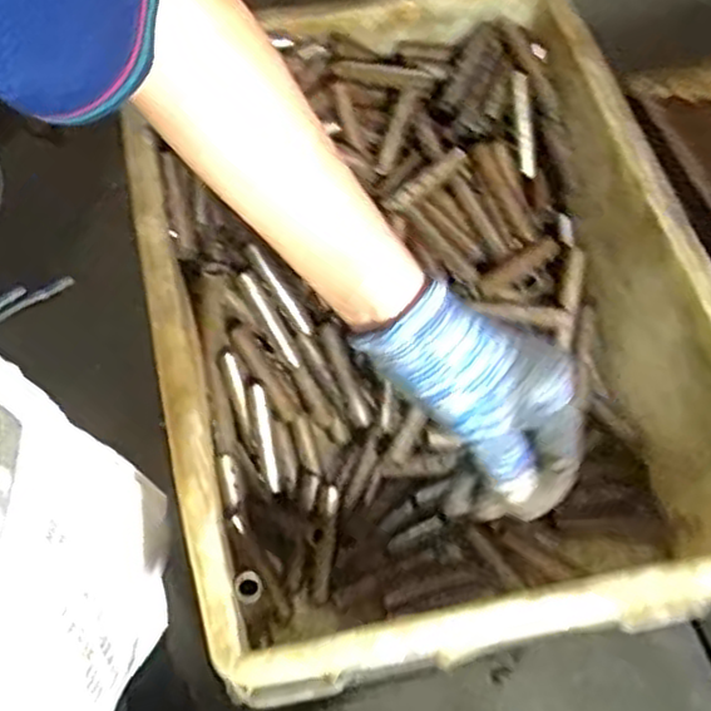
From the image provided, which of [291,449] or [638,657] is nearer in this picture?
[291,449]

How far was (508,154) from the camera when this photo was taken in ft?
2.146

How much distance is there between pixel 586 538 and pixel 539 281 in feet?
0.635

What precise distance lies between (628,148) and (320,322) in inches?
9.59

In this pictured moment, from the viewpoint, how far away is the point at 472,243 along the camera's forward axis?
25.55 inches

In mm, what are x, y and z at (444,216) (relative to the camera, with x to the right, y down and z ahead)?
(69, -109, 654)

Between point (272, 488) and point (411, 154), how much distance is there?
0.955ft

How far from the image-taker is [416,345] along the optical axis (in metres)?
0.386

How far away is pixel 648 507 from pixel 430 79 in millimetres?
358

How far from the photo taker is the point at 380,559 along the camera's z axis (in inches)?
23.36

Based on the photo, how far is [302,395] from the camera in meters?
0.629

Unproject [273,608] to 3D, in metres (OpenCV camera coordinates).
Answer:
(-0.057, 0.176, 0.581)

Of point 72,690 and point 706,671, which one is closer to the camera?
point 72,690

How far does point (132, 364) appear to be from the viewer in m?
0.657

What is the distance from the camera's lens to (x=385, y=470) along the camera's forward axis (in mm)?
604

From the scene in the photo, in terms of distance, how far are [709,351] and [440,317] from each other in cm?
24.2

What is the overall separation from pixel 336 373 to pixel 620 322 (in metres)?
0.223

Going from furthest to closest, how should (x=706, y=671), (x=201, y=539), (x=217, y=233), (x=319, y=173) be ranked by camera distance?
1. (x=706, y=671)
2. (x=217, y=233)
3. (x=201, y=539)
4. (x=319, y=173)

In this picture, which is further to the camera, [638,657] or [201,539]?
[638,657]

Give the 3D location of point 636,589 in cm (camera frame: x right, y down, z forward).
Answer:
(14.5, 12.1, 45.5)

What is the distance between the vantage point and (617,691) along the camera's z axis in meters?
1.302

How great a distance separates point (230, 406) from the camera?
0.607 m

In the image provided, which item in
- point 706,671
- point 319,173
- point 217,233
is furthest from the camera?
point 706,671
